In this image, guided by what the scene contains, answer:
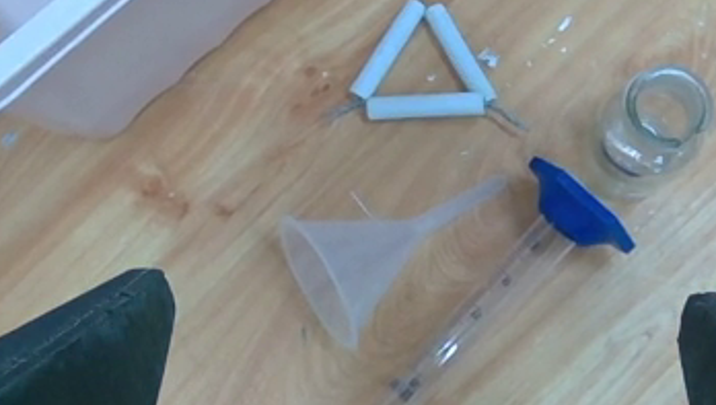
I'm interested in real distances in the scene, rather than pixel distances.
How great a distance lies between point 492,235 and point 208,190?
13.5cm

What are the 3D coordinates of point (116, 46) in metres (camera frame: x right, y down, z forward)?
(-0.090, -0.059, 0.339)

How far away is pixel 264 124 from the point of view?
42.9 cm

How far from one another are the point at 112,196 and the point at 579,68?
0.23 meters

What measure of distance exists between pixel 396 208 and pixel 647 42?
146 mm

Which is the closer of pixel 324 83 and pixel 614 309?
pixel 614 309

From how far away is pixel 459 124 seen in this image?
1.379 ft

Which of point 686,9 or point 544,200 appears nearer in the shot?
point 544,200

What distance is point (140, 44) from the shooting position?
358 mm

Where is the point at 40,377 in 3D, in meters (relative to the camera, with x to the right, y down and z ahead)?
(-0.036, 0.020, 0.105)

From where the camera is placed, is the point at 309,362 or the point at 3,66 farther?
the point at 309,362

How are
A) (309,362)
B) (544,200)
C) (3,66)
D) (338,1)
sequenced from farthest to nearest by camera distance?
(338,1)
(309,362)
(544,200)
(3,66)

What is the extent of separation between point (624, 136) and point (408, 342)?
0.446ft

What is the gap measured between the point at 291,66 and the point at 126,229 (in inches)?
4.30

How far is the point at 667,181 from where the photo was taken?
0.41m

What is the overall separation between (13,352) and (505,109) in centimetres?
33.6

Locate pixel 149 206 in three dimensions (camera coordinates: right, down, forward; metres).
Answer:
(-0.097, 0.002, 0.427)

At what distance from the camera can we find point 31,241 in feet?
1.41

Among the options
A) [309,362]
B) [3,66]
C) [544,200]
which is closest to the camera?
[3,66]

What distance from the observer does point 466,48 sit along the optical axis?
41.8 centimetres

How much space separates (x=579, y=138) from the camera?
1.360 feet

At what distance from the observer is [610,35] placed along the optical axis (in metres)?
0.42

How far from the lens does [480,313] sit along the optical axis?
40.3 cm
